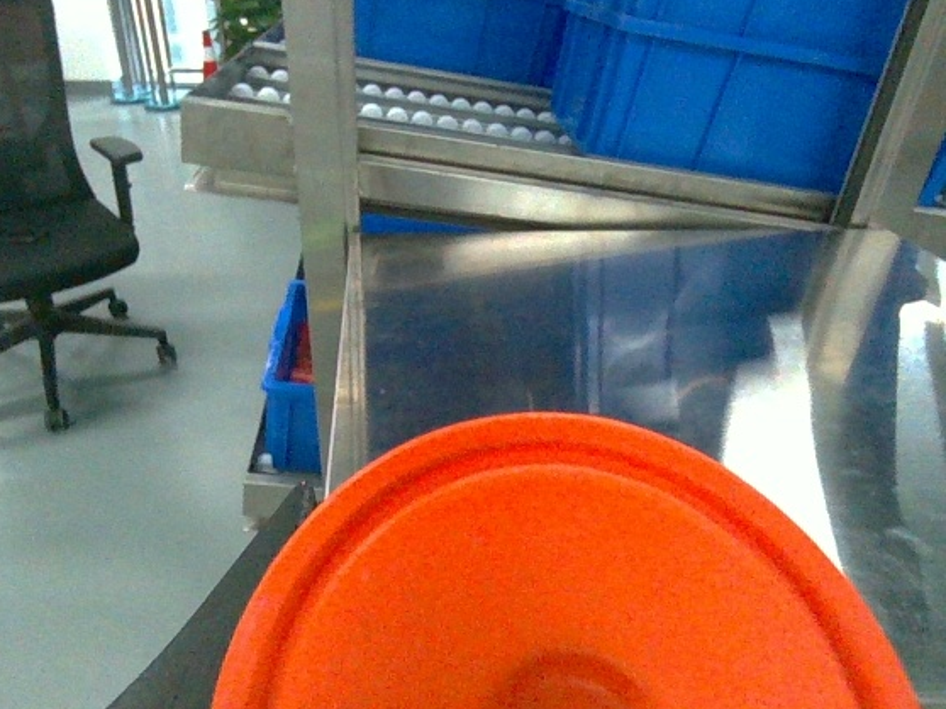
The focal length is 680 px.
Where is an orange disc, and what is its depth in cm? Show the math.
Location: (529, 579)
Edges: (263, 580), (846, 580)
Apparent span = 846 − 263 = 583 px
True span ≈ 5.9 cm
Depth = focal length × true span / apparent span = 680 × 5.9 / 583 = 6.9 cm
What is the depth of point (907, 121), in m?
0.714
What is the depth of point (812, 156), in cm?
82.5
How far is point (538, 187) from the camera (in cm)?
75.6
